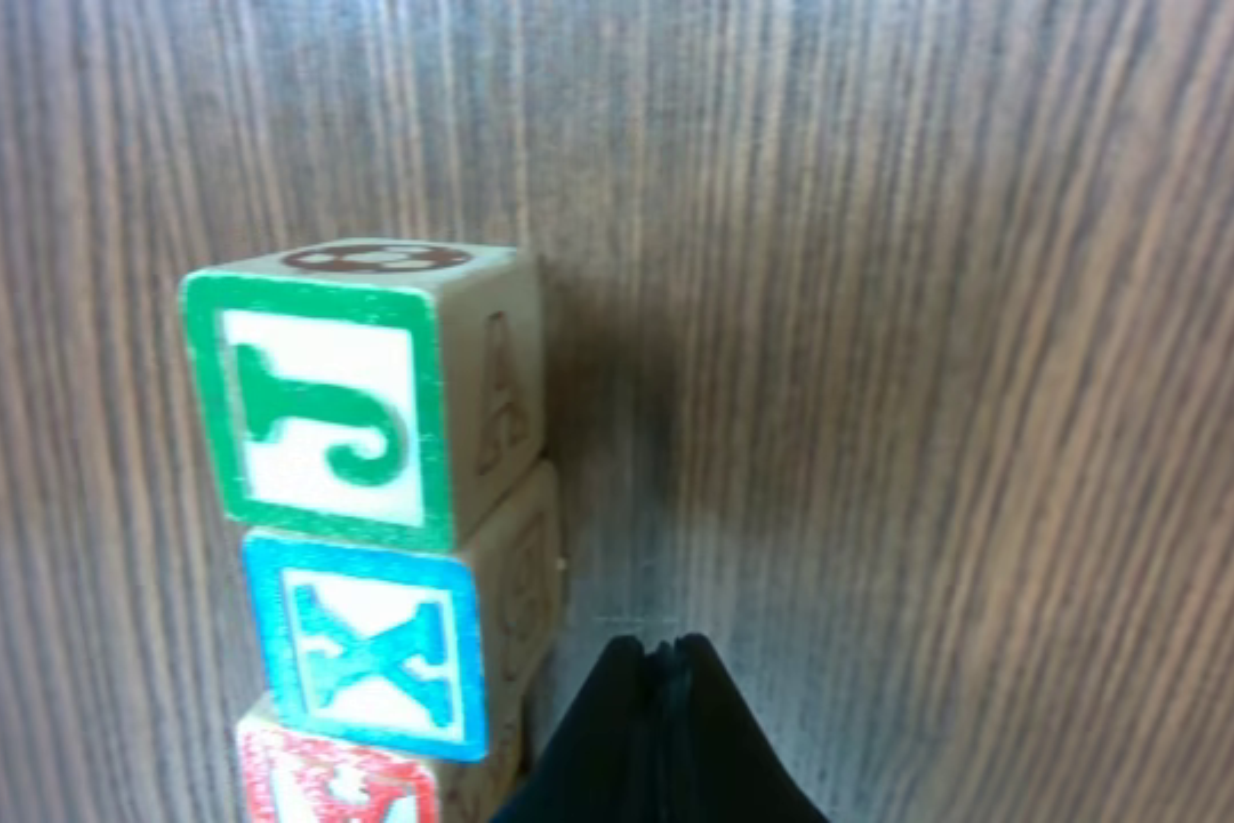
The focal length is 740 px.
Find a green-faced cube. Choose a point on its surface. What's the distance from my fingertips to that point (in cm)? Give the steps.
Where the fingertips would meet: at (656, 676), depth ≈ 9.5 cm
Green-faced cube: at (366, 339), depth ≈ 7.5 cm
Forward = object depth - fingertip depth = 7.5 - 9.5 = -2.0 cm
Right of the fingertips ≈ -2.9 cm
Down from the fingertips ≈ -4.1 cm
Distance = √(forward² + right² + down²) = √((-2.0)² + (-2.9)² + (-4.1)²) = 5.4 cm
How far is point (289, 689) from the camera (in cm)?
9.4
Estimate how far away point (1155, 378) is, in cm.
9.0
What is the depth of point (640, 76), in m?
0.090
